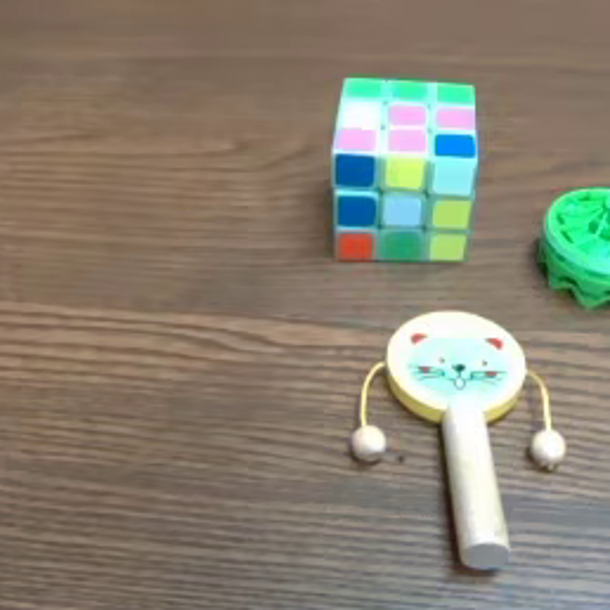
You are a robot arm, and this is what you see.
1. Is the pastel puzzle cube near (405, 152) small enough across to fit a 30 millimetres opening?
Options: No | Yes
No
